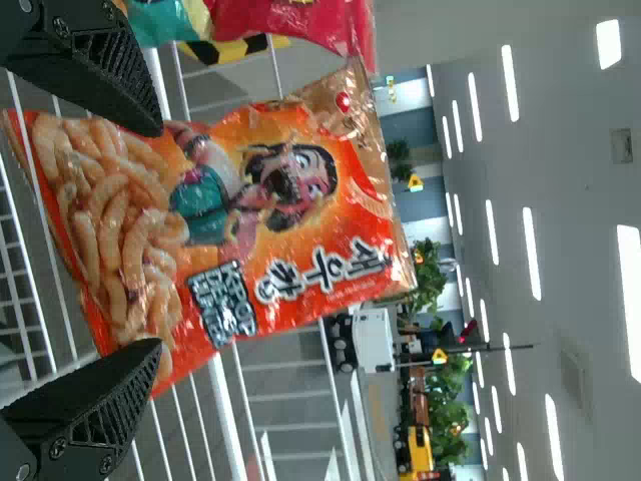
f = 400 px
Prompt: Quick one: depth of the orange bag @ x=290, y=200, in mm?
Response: 230 mm.

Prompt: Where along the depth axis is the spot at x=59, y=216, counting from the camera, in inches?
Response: 7.5 in.

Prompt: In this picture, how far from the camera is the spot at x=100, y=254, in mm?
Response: 194 mm.

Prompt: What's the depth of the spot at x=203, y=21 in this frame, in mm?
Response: 227 mm.

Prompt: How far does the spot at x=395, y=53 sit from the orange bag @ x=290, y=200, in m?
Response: 1.626 m.

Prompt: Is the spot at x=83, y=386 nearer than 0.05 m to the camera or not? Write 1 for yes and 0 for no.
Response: 0

